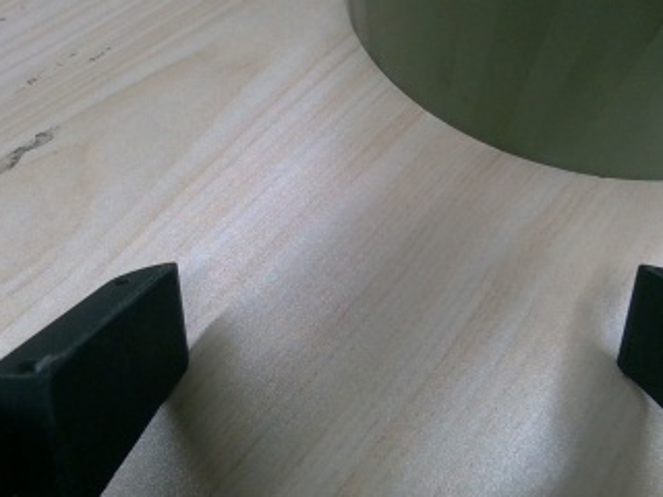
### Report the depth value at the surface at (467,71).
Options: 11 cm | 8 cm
11 cm

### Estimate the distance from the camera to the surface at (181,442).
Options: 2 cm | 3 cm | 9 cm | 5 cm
9 cm

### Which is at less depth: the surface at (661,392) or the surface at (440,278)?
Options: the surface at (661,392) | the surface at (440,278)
the surface at (661,392)

